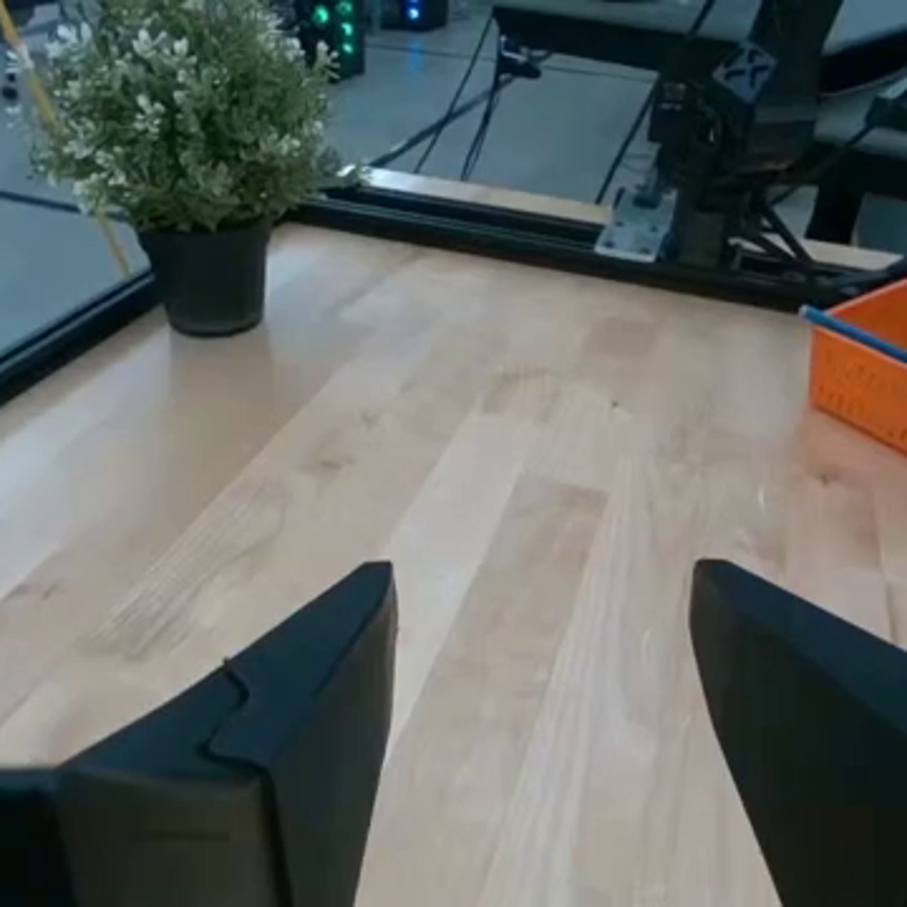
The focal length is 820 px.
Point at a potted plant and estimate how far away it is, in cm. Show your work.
Position in the image: (182, 139)
Opposite edges: (41, 167), (333, 167)
Size in pixels = 333 - 41 = 292 px
Actual size ≈ 16.2 cm
Depth = focal length × actual size / size in pixels = 820 × 16.2 / 292 = 45.5 cm
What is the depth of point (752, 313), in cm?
63.4
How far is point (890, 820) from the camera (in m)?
0.065
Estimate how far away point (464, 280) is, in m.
0.651
